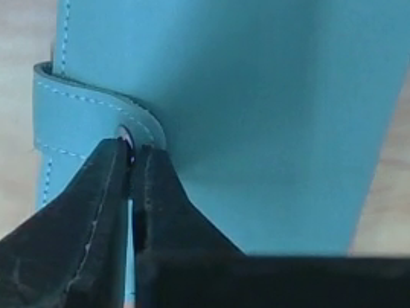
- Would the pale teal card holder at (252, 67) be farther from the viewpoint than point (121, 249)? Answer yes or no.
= Yes.
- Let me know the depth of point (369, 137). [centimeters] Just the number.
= 15
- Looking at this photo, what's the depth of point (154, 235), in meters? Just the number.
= 0.09
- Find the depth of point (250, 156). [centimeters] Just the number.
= 15
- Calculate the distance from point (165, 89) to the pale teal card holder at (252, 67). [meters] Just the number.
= 0.02
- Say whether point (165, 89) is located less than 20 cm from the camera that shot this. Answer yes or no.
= Yes.
